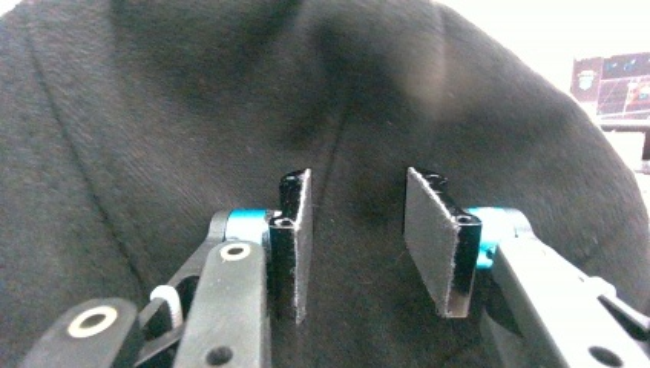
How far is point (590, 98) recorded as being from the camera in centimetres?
135.0

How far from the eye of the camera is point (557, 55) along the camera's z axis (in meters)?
1.305

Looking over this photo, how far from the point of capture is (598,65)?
1.319m

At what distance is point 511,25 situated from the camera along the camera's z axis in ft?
7.342

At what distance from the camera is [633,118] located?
1.285m

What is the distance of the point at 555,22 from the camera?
2.143 metres

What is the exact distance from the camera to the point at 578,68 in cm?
135.6

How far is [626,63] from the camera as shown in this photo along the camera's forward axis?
127.2cm

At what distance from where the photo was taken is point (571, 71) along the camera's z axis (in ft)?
4.267
